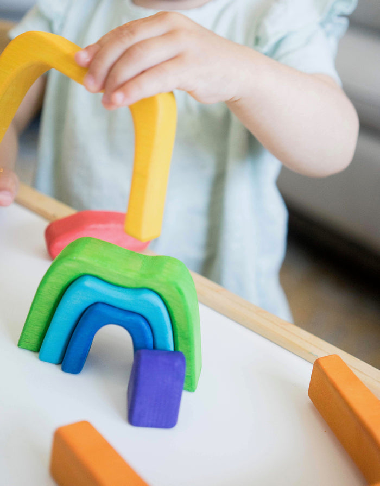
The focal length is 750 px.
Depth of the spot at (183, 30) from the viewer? 19 inches
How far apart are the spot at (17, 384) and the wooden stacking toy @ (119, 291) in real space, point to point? 3 inches
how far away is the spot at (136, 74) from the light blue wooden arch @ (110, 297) 5 inches
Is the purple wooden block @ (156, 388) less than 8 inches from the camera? no
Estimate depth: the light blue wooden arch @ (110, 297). 18 inches
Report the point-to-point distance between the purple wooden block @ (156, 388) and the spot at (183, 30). 9 inches
